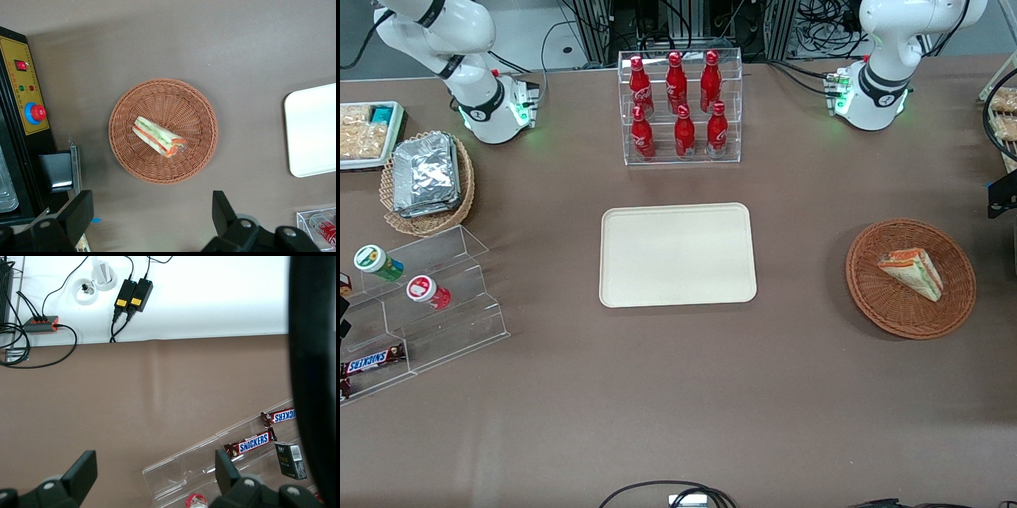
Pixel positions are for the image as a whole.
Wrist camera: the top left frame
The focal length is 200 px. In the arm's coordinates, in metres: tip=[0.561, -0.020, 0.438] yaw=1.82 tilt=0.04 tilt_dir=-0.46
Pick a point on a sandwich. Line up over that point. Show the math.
Sandwich: pixel (157, 138)
Where the gripper would land: (168, 118)
Gap right in the picture ~ -0.024 m
Gap up in the picture ~ -0.036 m
Picture right, in the arm's axes = (cos(yaw), sin(yaw)) = (cos(1.82), sin(1.82)) = (-0.247, 0.969)
Picture up, in the arm's axes = (-sin(yaw), cos(yaw)) = (-0.969, -0.247)
Move = gap right * picture right + gap up * picture up = -0.024 * (-0.247, 0.969) + (-0.036) * (-0.969, -0.247) = (0.041, -0.014) m
Target = tip + move = (0.561, -0.020) + (0.041, -0.014) = (0.602, -0.034) m
Distance to move = sqrt(0.041**2 + (-0.014)**2) = 0.043 m
Lined up before moving (within 0.02 m)? 0.043 >= 0.02, so no
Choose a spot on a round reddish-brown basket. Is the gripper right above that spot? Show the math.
Round reddish-brown basket: pixel (195, 105)
Where the gripper would land: (168, 118)
Gap right in the picture ~ 0.074 m
Gap up in the picture ~ 0.037 m
Picture right, in the arm's axes = (cos(yaw), sin(yaw)) = (cos(1.82), sin(1.82)) = (-0.247, 0.969)
Picture up, in the arm's axes = (-sin(yaw), cos(yaw)) = (-0.969, -0.247)
Move = gap right * picture right + gap up * picture up = 0.074 * (-0.247, 0.969) + 0.037 * (-0.969, -0.247) = (-0.054, 0.063) m
Target = tip + move = (0.561, -0.020) + (-0.054, 0.063) = (0.507, 0.043) m
Distance to move = sqrt((-0.054)**2 + 0.063**2) = 0.083 m
Lined up (within 0.02 m)? 0.083 >= 0.02, so no
